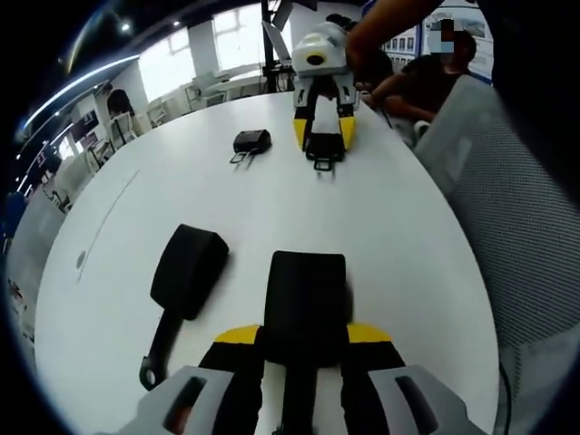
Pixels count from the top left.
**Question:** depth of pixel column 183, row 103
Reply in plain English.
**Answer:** Looking through the camera, pixel column 183, row 103 is about 3475 mm away.

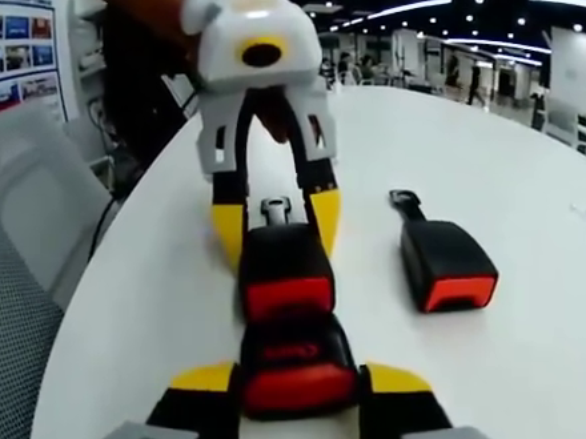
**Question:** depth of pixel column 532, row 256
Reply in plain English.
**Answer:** Looking through the camera, pixel column 532, row 256 is about 182 mm away.

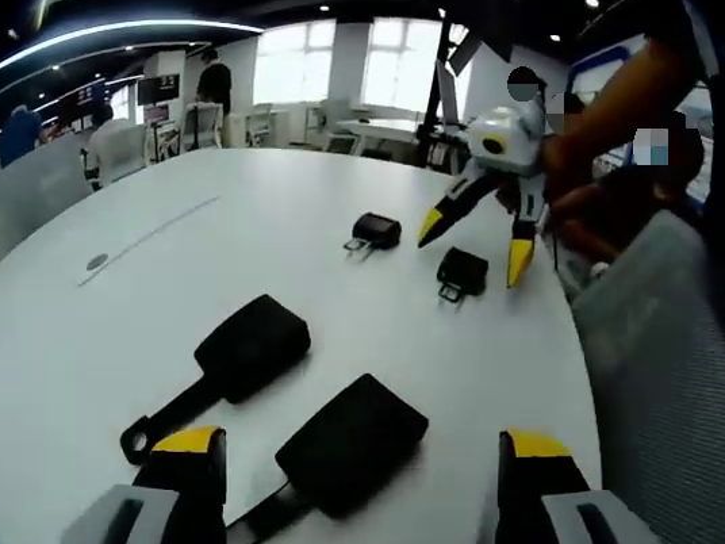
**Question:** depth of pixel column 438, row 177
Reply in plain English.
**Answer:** Looking through the camera, pixel column 438, row 177 is about 678 mm away.

